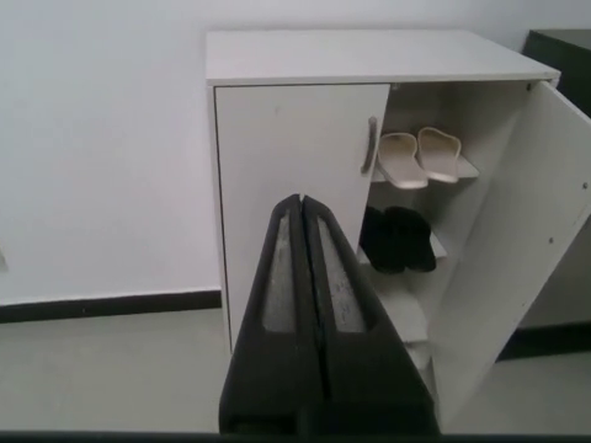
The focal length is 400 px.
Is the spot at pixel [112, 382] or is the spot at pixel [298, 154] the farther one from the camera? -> spot at pixel [112, 382]
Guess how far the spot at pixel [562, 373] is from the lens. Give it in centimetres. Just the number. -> 108
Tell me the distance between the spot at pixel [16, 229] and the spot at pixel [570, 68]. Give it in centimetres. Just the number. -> 114
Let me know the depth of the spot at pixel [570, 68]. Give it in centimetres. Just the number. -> 73
